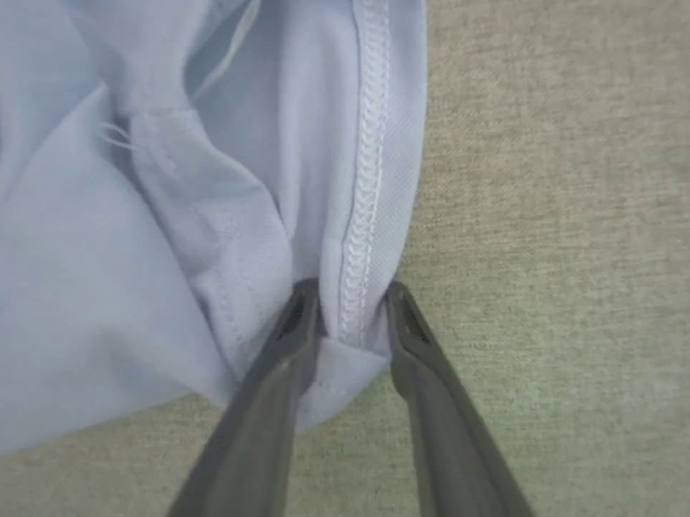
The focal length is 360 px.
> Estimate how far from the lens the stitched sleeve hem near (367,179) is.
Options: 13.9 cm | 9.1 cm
9.1 cm
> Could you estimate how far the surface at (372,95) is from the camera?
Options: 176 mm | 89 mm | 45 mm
89 mm
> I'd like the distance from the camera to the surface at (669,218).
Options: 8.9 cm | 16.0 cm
8.9 cm
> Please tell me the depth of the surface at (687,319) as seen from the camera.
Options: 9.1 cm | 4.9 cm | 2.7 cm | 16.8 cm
9.1 cm
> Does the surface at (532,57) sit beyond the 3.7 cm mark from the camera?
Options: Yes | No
Yes
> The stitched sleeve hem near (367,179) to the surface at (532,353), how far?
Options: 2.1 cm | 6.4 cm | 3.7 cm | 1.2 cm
6.4 cm
